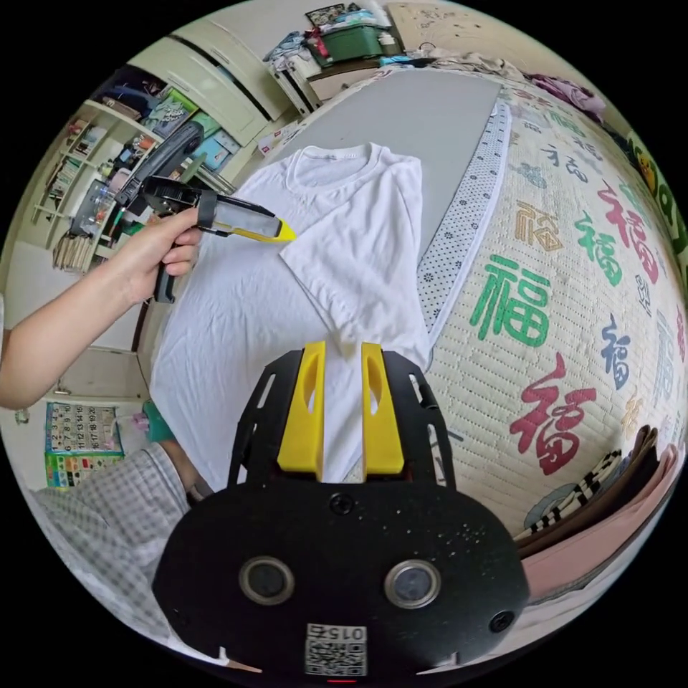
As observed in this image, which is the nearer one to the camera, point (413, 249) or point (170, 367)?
point (413, 249)

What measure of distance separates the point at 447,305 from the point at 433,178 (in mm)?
232

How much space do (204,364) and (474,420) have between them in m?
0.49

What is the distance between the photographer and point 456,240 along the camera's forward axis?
0.23 meters

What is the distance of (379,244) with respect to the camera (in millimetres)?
267

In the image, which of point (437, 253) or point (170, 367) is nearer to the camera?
point (437, 253)

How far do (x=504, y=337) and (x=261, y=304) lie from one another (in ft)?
1.22

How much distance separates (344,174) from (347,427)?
0.45 metres

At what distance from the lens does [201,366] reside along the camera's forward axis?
37.4 centimetres

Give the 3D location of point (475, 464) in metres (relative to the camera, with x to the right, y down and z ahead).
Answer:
(0.164, 0.143, 0.202)

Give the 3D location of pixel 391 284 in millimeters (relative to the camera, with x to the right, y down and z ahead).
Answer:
(60, -88, 257)

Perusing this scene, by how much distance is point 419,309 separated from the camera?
0.805 ft

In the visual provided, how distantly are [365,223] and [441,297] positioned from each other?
0.535ft

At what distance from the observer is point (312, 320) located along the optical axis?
0.959 feet

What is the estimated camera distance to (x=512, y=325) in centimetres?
20.6

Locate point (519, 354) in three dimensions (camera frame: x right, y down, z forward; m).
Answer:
(0.218, 0.004, 0.199)

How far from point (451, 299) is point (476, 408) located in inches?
5.48

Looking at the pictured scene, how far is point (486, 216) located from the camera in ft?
0.73

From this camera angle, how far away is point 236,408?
1.062 ft

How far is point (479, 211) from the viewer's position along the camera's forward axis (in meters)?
0.23
